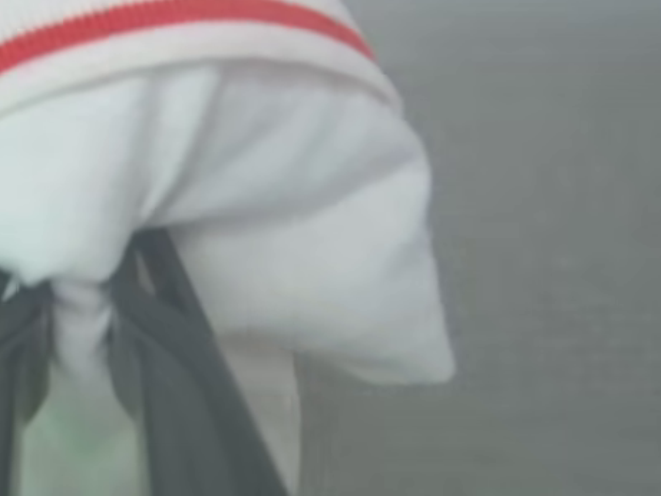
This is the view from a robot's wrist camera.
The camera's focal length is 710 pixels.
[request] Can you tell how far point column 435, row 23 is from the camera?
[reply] 57.1 centimeters
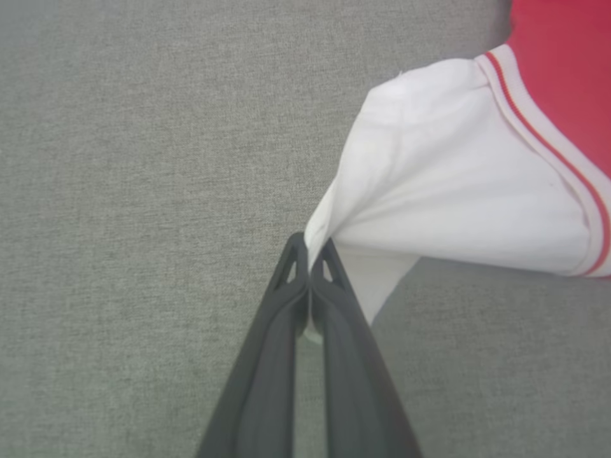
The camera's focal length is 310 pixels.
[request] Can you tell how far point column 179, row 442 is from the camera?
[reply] 13.8 centimeters
